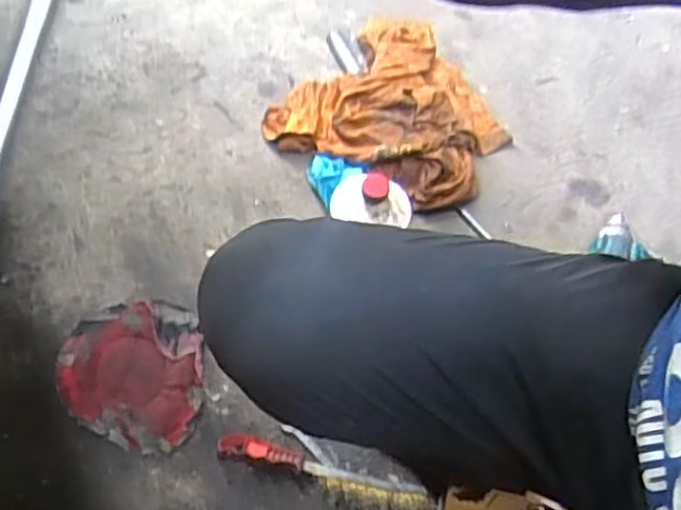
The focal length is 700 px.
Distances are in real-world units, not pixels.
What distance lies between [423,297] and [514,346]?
6.6 centimetres

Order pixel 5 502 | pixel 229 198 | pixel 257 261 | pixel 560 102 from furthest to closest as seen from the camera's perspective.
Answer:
pixel 560 102 → pixel 229 198 → pixel 5 502 → pixel 257 261

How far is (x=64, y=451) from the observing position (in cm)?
76.6

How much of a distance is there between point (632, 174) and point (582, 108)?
0.443 feet

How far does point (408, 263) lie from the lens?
16.78 inches

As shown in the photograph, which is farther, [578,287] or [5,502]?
[5,502]

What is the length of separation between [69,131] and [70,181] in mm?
83

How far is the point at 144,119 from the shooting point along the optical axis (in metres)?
1.009

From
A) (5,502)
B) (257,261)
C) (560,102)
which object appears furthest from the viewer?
(560,102)

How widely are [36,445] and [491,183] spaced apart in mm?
677

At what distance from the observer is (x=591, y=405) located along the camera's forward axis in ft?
1.448

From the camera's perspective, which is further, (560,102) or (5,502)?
(560,102)

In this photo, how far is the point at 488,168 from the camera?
39.70 inches

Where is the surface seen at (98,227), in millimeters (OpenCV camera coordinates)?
(-317, -36, 899)

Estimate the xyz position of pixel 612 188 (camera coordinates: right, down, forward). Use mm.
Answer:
(396, -96, 1030)

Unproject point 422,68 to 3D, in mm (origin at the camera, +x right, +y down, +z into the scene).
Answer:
(126, -286, 1076)

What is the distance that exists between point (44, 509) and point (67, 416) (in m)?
0.105

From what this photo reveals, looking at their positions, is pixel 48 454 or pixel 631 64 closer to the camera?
pixel 48 454

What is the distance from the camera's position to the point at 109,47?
1.066 m

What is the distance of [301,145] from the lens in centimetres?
98.3

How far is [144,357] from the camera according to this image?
807 mm

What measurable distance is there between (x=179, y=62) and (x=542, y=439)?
0.839 metres

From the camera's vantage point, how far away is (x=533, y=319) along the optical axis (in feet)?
1.424
